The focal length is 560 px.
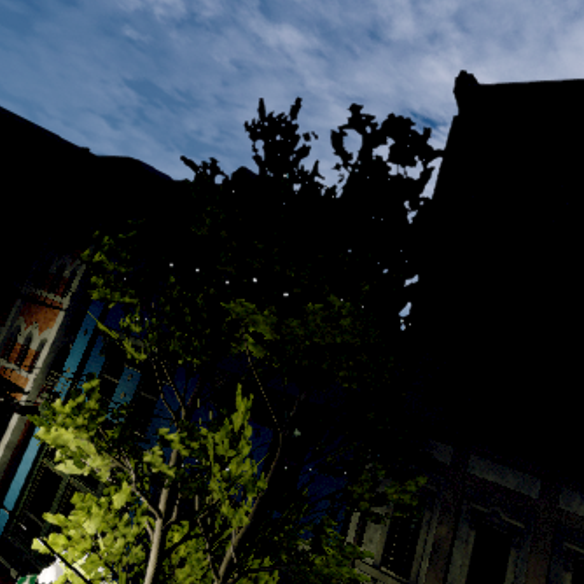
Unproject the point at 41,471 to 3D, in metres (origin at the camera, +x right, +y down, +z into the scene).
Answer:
(-6.78, 4.61, 17.98)

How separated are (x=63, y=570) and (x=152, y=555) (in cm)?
136

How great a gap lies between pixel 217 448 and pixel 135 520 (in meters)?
1.66

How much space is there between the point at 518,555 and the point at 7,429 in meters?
15.8

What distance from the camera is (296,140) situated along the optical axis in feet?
31.6

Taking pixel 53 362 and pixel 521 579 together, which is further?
pixel 53 362

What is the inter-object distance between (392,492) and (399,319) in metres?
2.58

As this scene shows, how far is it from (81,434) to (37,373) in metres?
12.1

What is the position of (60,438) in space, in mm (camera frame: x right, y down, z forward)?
(-3020, 1787, 8552)

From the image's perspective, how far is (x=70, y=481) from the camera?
55.6 feet

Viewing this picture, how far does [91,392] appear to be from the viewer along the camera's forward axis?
8682 millimetres

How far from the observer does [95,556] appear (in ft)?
28.3

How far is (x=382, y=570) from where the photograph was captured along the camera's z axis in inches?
443

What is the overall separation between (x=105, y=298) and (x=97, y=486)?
9.64m

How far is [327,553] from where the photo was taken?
7594 mm

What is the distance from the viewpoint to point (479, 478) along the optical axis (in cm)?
1026

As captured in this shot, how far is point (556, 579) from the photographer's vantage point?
938cm

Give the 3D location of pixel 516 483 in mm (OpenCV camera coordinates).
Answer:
(3912, 3104, 9920)

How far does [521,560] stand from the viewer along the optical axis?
976cm
